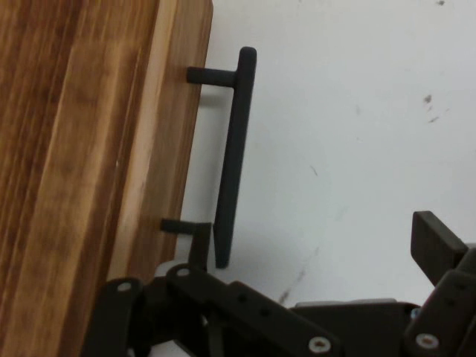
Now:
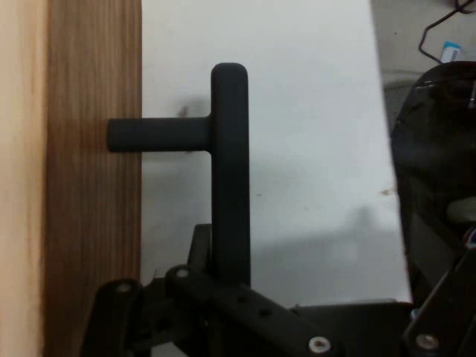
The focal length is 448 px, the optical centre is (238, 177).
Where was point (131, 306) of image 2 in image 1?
on the gripper
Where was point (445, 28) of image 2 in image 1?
out of view
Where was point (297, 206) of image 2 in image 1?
out of view
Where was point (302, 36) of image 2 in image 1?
out of view
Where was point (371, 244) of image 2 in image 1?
out of view
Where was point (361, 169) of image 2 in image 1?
out of view
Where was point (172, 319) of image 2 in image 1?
moved
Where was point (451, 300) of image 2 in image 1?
on the gripper
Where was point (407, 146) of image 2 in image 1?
out of view
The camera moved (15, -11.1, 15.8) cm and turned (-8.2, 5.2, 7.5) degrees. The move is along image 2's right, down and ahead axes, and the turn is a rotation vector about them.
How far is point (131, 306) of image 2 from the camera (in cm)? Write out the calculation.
In image 1: it moves with the camera, so can't triangulate
Estimated depth ~ 11.5 cm
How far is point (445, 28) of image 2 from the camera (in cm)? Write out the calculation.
In image 1: out of view, so can't triangulate
Estimated depth ~ 77.6 cm
